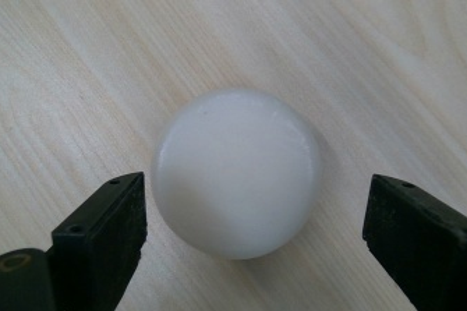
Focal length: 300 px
For the white soap, the width is 6.1 centimeters.
The table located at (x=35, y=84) and the white soap located at (x=234, y=170) sit about 10.9 centimeters from each other.
